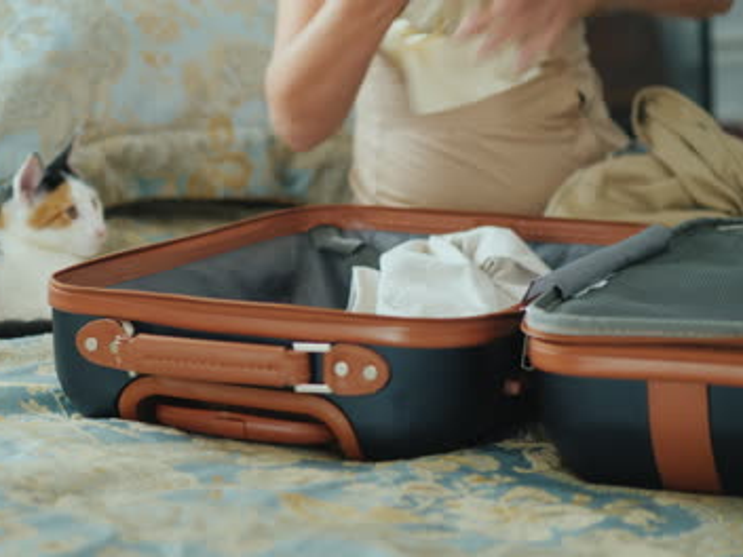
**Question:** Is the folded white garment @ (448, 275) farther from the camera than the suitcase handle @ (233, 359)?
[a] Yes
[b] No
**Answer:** [a]

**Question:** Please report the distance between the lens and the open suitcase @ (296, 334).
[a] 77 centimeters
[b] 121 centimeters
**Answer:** [b]

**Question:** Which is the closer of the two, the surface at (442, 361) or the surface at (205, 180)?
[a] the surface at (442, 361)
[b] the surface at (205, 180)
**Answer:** [a]

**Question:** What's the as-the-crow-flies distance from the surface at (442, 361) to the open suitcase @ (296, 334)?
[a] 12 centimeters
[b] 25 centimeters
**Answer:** [a]

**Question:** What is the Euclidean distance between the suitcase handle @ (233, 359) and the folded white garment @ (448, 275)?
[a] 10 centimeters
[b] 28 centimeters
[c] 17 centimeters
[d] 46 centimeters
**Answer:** [b]

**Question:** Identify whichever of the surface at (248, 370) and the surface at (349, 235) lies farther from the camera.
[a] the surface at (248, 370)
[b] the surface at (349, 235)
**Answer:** [b]

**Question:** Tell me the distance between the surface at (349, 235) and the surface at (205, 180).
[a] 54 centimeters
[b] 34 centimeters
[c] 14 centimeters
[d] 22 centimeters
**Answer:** [b]

